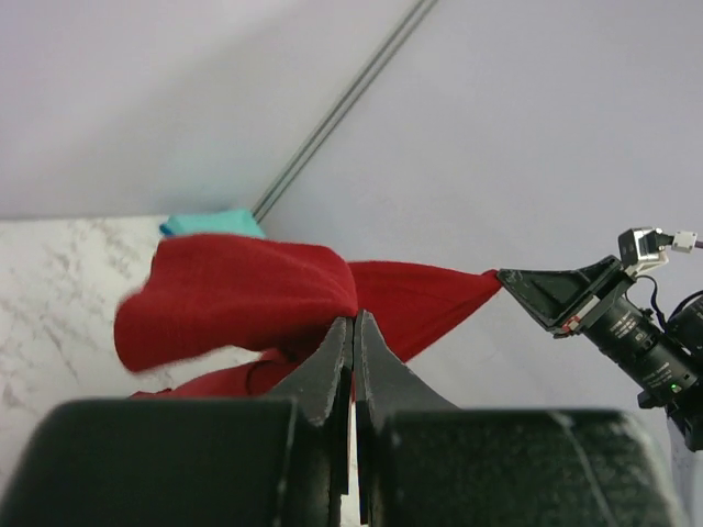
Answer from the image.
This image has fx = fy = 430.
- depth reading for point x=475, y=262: 88.6cm.
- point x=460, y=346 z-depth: 91.7cm.
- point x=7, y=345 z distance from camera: 52.1cm.
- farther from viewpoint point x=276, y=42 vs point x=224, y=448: Point x=276, y=42.
